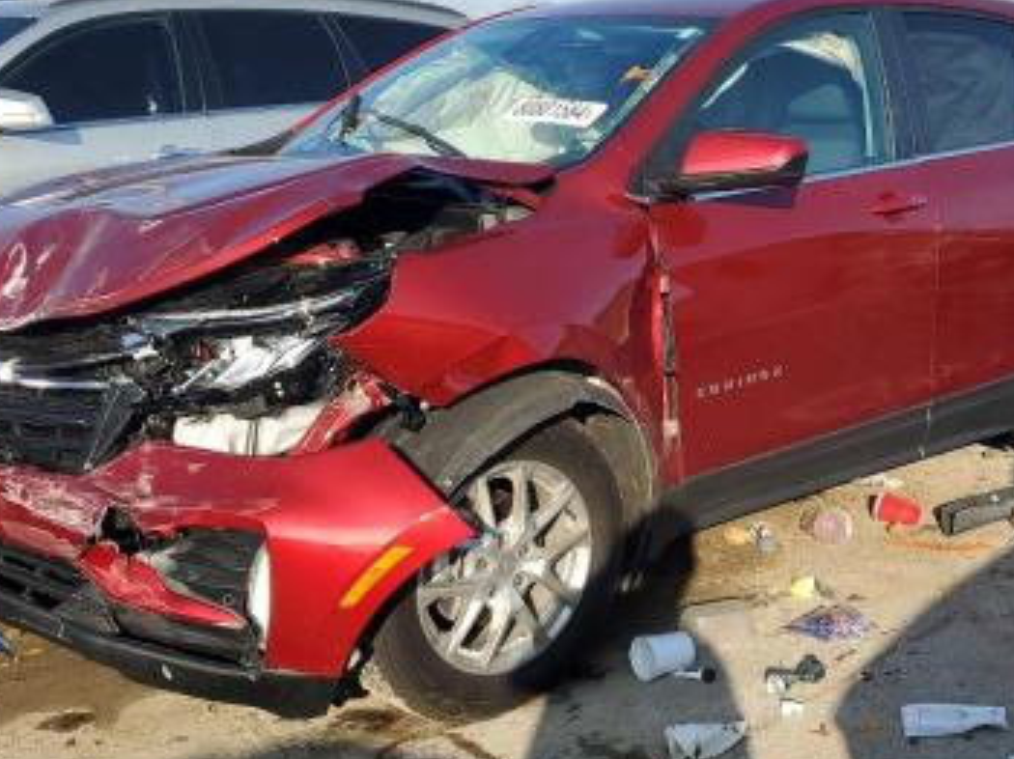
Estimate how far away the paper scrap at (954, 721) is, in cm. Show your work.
Edges: (901, 722), (1007, 717)
Actual span ≈ 27.4 cm
Span in pixels = √((1007 - 901)² + (722 - 717)²) = 106 px
Focal length ≈ 1450 px
Distance = focal length × actual span / span in pixels = 1450 × 27.4 / 106 = 374.8 cm
